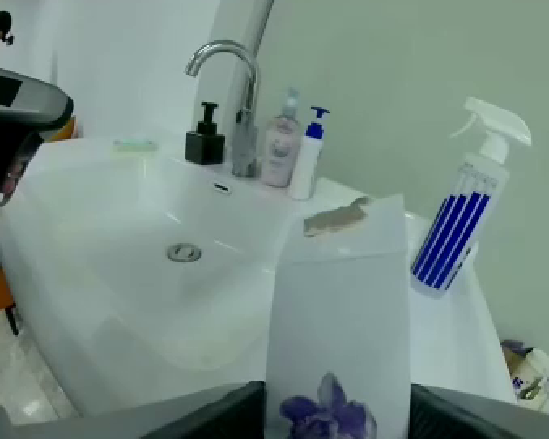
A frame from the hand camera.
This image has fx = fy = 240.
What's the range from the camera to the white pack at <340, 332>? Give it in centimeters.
8.4
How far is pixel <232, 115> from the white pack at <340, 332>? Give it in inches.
33.7
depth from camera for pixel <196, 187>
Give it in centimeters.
57.0
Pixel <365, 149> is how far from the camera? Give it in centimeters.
63.4
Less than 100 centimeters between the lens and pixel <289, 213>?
yes
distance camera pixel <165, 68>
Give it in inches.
29.1
